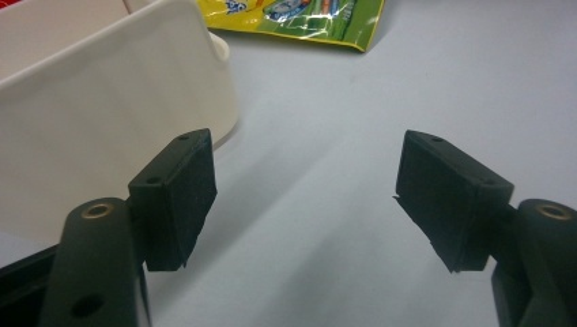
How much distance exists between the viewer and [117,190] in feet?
0.472

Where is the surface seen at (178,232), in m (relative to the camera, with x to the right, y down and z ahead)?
(-0.029, 0.018, 0.079)

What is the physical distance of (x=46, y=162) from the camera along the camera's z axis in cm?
11.2

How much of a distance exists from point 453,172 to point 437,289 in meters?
0.073

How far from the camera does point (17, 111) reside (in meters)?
0.097

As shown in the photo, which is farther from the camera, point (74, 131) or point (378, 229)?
point (378, 229)

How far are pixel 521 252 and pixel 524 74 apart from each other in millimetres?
201

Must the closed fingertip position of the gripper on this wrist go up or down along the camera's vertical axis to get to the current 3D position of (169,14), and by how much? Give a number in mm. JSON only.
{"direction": "up", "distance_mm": 58}

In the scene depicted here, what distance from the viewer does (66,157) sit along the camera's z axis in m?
0.117

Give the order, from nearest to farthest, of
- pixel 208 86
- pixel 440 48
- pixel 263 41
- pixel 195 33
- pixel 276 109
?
pixel 195 33, pixel 208 86, pixel 276 109, pixel 440 48, pixel 263 41

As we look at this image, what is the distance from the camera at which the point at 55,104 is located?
104mm

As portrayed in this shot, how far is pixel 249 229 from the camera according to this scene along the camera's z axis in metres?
0.153

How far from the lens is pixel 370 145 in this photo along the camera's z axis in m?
0.180

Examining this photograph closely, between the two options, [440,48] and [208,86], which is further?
[440,48]

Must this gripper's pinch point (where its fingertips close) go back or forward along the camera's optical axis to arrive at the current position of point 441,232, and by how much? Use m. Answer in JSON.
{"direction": "back", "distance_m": 0.022}

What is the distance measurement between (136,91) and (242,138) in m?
0.076

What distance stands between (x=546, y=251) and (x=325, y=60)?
20.4 centimetres

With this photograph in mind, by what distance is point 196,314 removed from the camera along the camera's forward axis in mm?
130

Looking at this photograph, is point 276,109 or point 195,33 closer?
point 195,33

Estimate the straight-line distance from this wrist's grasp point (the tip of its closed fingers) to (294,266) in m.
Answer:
0.061

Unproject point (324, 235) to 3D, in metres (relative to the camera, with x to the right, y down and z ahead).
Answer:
(0.018, 0.035, 0.147)

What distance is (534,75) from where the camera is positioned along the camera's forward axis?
0.203 m

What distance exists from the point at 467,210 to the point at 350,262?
0.073 meters

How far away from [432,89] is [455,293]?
0.136 metres

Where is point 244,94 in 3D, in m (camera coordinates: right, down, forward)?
(-0.033, -0.051, 0.219)

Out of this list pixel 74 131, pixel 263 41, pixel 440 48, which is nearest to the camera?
pixel 74 131

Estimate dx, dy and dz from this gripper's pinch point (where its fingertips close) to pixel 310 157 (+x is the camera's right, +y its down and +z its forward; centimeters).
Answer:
(0.9, 0.1, 7.0)
